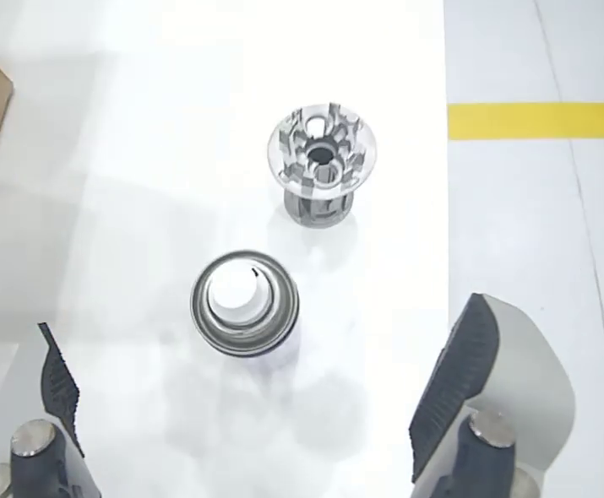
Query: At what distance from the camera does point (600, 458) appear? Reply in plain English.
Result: Estimated at 72.7 cm.
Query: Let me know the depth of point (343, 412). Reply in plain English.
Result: Estimated at 23.7 cm.
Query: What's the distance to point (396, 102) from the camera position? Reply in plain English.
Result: Approximately 30.6 cm.
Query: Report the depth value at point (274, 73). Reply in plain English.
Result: The camera is 31.7 cm from point (274, 73).
